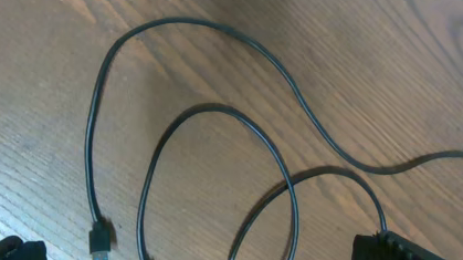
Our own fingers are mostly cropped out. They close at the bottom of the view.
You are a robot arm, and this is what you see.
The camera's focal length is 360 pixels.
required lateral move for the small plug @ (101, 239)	Left.
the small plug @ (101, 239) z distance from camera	281 millimeters.
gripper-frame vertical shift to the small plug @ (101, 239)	Down 129 millimeters.
